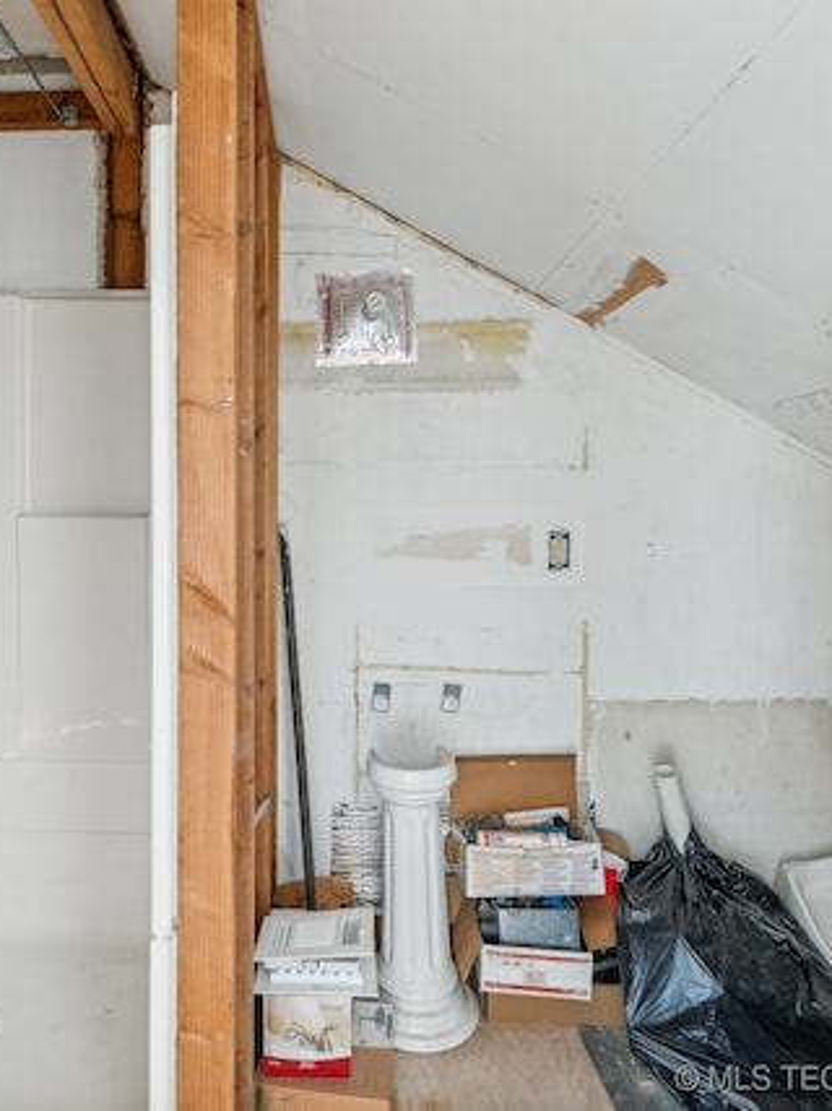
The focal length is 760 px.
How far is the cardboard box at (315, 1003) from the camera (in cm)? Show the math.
Edges: (315, 909), (315, 1077)
True span ~ 35.4 cm
Span in pixels = 1077 - 909 = 168 px
Distance from the camera = focal length * true span / span in pixels = 760 * 35.4 / 168 = 160.1 cm
